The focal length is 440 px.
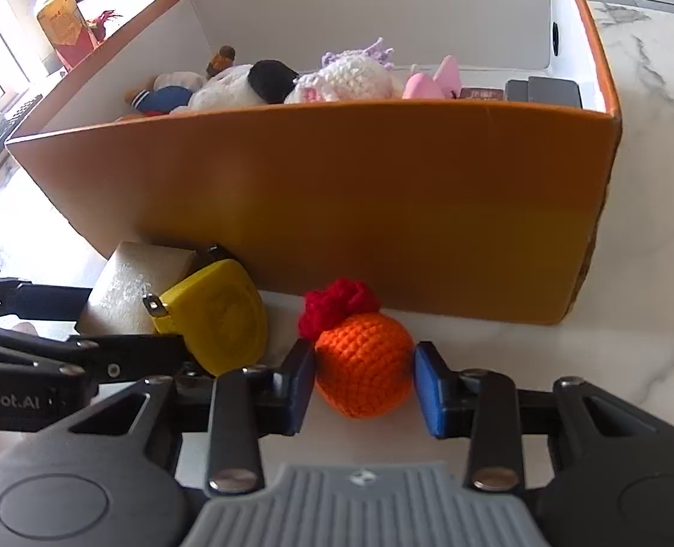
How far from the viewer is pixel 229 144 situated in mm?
146

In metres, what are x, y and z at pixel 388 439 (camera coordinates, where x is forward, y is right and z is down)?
(0.180, 0.021, 0.070)

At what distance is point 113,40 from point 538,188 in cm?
29.8

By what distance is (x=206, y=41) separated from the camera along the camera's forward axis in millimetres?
351

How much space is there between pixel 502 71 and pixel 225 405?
31.4 centimetres

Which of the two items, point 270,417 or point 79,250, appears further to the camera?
point 79,250

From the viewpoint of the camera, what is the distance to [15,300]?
177mm

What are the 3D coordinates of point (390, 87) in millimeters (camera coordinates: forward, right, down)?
(202, 25, -90)

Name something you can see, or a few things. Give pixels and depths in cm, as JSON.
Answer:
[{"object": "orange box", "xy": [373, 214], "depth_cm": 15.5}, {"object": "crochet fruit", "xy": [365, 359], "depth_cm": 13.9}, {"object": "tape measure", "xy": [215, 320], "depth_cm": 19.3}]

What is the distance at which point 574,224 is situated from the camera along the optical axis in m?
0.128

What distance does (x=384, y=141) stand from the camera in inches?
4.93

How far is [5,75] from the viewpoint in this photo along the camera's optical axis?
195.4 centimetres

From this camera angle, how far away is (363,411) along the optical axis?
0.142m

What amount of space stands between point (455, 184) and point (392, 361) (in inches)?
2.33

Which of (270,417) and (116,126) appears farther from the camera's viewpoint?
(116,126)

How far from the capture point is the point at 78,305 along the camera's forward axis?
0.685ft

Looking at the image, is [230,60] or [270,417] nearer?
[270,417]

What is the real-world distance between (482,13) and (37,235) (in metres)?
0.417
